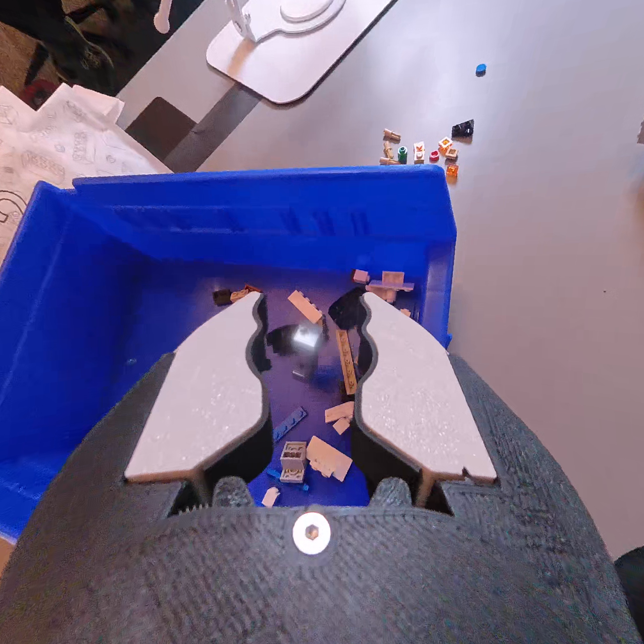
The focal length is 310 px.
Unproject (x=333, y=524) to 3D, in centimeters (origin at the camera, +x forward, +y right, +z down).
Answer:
(5.1, 0.2, 3.3)

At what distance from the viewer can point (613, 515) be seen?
0.182m

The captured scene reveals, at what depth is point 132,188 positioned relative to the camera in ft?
0.674

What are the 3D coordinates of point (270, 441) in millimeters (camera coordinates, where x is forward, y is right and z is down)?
(77, -13, 29)

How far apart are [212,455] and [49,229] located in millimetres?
266

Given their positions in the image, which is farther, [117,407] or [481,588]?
[117,407]

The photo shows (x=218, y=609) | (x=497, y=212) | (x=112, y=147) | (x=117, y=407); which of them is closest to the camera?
(x=218, y=609)

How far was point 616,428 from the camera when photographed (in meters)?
0.191

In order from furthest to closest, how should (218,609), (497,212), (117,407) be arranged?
(497,212)
(117,407)
(218,609)

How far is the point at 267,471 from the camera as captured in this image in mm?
227

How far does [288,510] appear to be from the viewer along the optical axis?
0.053 metres

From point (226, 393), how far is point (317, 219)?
0.149m

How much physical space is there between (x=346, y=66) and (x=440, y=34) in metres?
0.089

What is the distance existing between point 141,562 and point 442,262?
18.9cm

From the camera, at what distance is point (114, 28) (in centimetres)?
172.0

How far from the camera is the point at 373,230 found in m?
0.198

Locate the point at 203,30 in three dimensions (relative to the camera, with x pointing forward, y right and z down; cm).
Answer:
(38.5, -14.9, -36.3)

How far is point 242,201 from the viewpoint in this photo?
0.198 metres

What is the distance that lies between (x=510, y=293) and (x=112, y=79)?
2.271 metres

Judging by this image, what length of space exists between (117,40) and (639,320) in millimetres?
2513

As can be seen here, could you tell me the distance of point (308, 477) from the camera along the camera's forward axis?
22.4 cm

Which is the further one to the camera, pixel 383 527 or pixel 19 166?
pixel 19 166
